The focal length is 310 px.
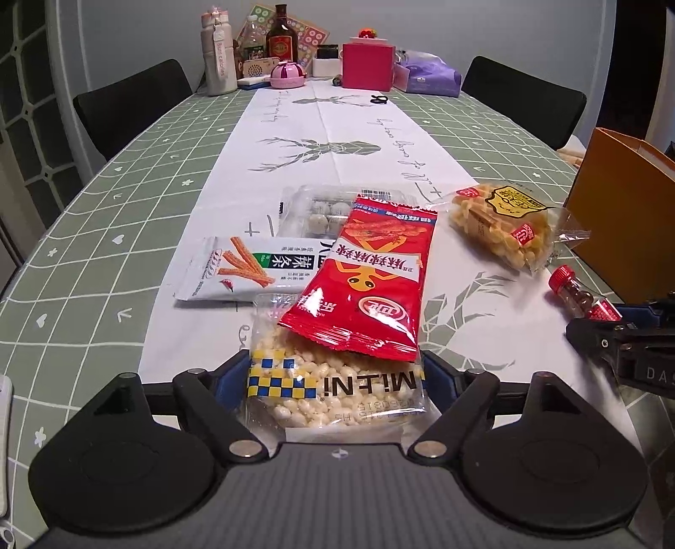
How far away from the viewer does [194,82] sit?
796mm

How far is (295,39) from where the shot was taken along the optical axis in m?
0.748

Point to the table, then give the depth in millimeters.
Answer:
(127,237), 242 millimeters

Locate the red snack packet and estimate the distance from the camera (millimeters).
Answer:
(371,275), 164 millimeters

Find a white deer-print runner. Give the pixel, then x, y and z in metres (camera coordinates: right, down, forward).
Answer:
(329,139), at (-0.013, -0.188, 0.385)

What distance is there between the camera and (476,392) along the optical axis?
8.4 cm

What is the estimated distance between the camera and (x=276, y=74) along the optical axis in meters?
0.639

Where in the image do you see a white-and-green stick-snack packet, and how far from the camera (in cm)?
(249, 270), 19.5 cm

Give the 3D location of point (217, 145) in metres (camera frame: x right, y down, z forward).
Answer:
(-0.172, -0.194, 0.389)

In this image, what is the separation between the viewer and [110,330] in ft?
0.557

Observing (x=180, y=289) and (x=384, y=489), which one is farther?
(x=180, y=289)

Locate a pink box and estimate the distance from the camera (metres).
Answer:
(367, 66), 0.608 metres

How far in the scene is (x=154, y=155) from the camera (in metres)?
0.383

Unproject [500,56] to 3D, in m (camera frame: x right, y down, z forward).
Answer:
(0.590, -0.828, 0.813)

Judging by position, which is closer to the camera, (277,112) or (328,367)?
(328,367)

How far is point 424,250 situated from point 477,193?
0.101 metres

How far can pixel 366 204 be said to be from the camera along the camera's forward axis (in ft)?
0.736

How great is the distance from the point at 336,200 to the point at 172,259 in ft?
0.450

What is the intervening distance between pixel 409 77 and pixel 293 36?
41.9 centimetres

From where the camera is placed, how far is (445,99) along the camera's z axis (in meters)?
0.634

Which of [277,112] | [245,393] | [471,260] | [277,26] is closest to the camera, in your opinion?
[245,393]

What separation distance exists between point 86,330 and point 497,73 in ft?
3.305
